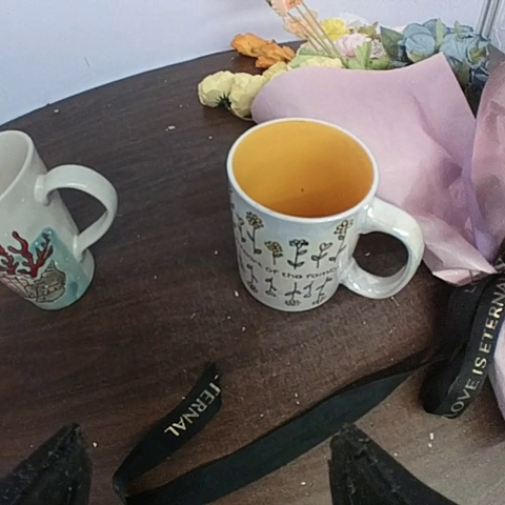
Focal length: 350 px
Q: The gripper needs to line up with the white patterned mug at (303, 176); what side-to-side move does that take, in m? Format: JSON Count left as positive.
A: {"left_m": -0.066}
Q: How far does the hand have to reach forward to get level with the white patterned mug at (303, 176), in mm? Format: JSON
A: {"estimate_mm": 180}
